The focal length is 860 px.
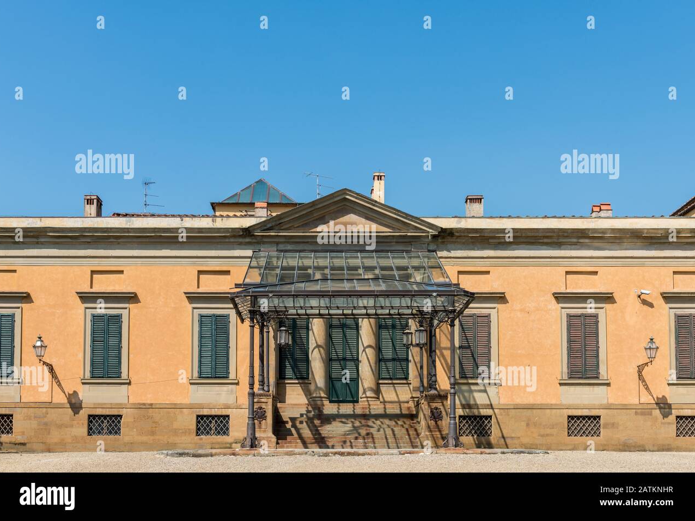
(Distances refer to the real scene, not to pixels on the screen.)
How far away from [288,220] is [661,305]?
1082cm

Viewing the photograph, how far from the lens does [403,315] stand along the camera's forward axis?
73.2 feet

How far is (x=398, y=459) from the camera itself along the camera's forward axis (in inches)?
730

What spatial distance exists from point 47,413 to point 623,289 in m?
16.5

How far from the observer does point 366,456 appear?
62.6ft

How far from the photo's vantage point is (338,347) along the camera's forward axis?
956 inches

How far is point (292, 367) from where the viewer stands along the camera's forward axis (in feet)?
79.1

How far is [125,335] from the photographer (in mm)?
23883

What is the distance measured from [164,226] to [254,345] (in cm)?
458

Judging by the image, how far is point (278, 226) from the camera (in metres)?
24.3

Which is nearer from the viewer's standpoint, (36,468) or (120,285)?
(36,468)

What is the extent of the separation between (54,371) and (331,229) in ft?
28.5

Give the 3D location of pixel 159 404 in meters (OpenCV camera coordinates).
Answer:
(-5.19, 3.97, 23.65)

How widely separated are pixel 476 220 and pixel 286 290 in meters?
6.79

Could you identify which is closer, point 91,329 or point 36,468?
point 36,468

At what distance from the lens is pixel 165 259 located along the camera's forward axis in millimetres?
24306

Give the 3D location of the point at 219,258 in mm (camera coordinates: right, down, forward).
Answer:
(-3648, -62, 24386)

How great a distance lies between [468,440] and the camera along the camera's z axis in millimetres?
23739

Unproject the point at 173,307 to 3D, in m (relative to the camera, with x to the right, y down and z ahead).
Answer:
(-4.89, 1.33, 24.09)

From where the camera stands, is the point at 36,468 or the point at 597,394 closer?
the point at 36,468

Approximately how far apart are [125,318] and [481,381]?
1014 cm
